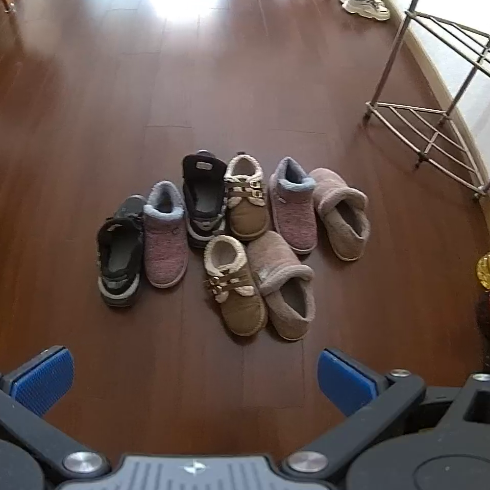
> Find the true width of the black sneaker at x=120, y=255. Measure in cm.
About 11.1 cm across.
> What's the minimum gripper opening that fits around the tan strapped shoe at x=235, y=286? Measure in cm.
I'd put it at 10.0 cm.
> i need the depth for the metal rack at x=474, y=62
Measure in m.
The depth is 0.689 m.
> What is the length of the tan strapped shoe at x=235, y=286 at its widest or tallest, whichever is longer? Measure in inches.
I'd guess 9.6 in.
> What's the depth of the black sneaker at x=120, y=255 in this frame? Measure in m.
Roughly 0.858 m from the viewpoint.
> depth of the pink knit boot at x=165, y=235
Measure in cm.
Estimated at 89.0 cm.
